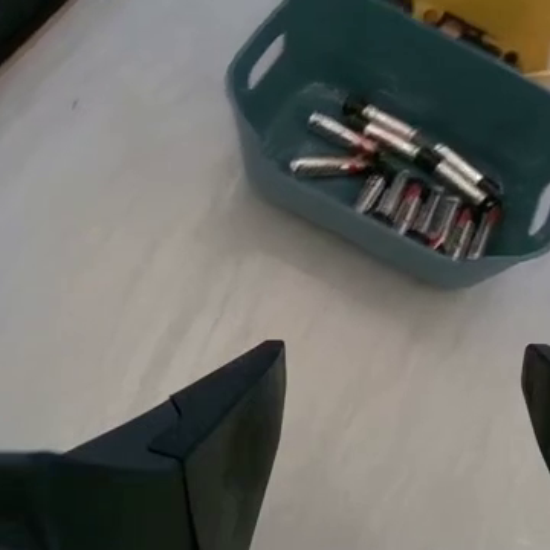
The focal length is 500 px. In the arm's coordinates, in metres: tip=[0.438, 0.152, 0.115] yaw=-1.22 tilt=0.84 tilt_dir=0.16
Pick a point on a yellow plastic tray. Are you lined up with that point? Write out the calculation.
Yellow plastic tray: at (533, 28)
Where the gripper would land if it went straight down: (319, 445)
Error right in the picture ≈ 0.125 m
Error up in the picture ≈ 0.248 m
Picture right, in the arm's axes = (cos(yaw), sin(yaw)) = (cos(-1.22), sin(-1.22)) = (0.344, -0.939)
Picture up, in the arm's axes = (-sin(yaw), cos(yaw)) = (0.939, 0.344)
Move = error right * picture right + error up * picture up = 0.125 * (0.344, -0.939) + 0.248 * (0.939, 0.344) = (0.276, -0.032) m
New position = tip + move = (0.438, 0.152) + (0.276, -0.032) = (0.714, 0.120) m
Length of the move = sqrt(0.276^2 + (-0.032)^2) = 0.278 m
Lined up (within 0.02 m)? 0.278 >= 0.02, so no
